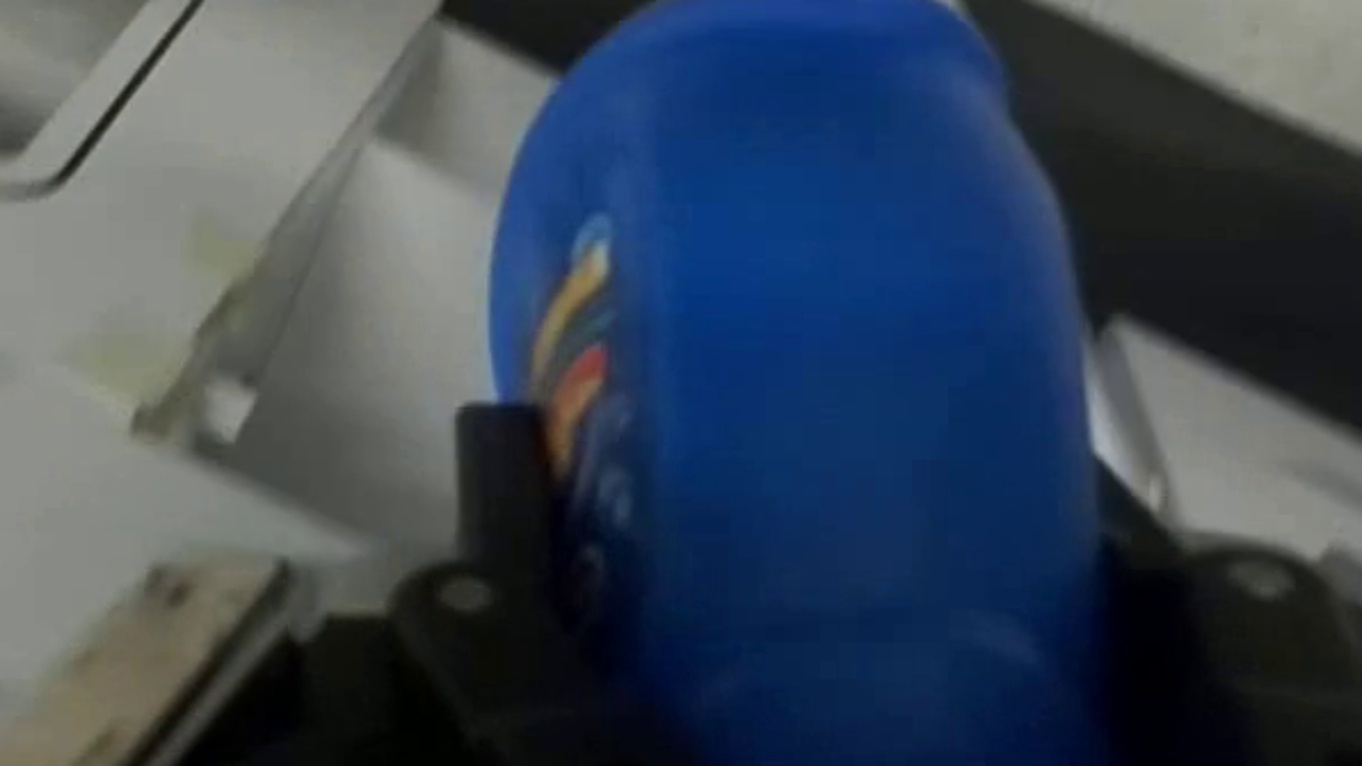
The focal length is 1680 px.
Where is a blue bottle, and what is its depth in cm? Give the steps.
Pixel: (782, 259)
Endpoints: (550, 438), (1083, 400)
Span in pixels = sqrt((1083 - 550)**2 + (438 - 400)**2) = 534 px
True span ~ 4.5 cm
Depth = focal length * true span / span in pixels = 1680 * 4.5 / 534 = 14.2 cm
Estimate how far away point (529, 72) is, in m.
0.565
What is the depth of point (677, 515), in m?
0.134
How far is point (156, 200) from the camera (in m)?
0.369
